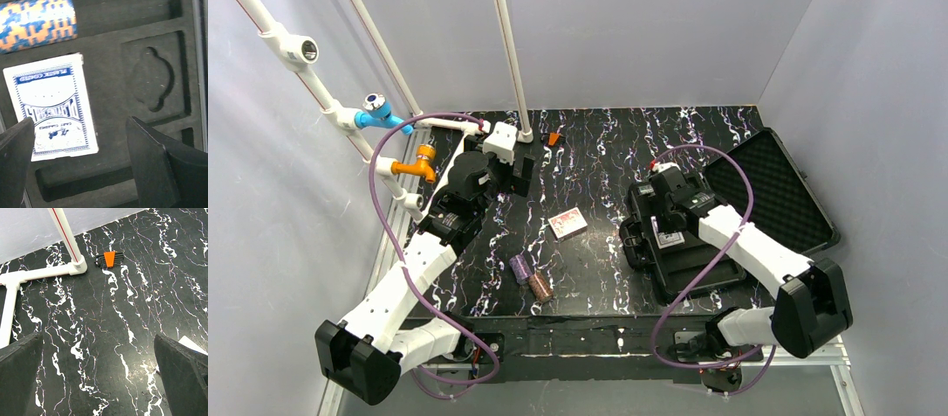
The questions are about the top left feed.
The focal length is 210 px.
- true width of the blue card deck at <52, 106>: 6.6 cm
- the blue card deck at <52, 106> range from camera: 19.0 cm
